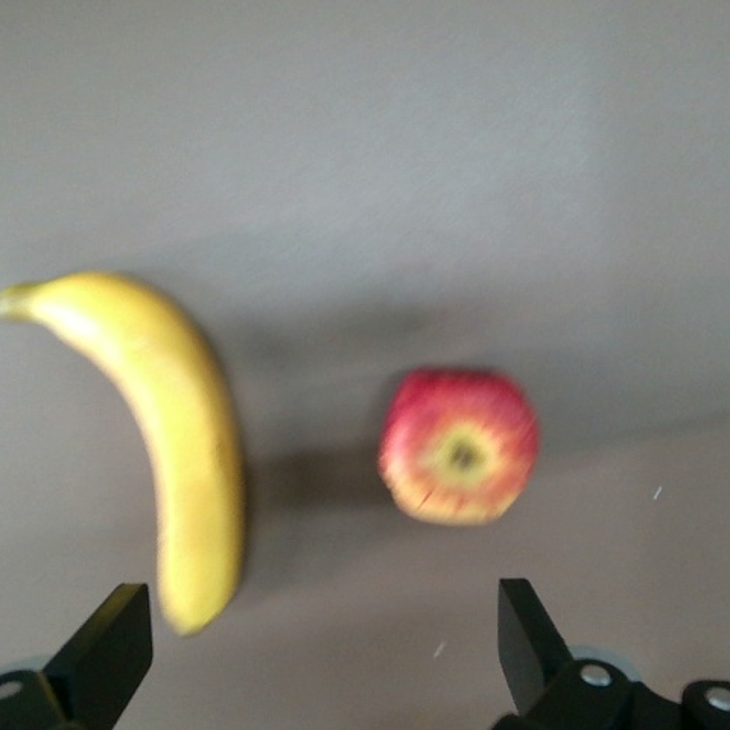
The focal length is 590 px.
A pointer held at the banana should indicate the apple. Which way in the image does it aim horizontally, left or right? right
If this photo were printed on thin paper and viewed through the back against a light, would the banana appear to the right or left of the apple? right
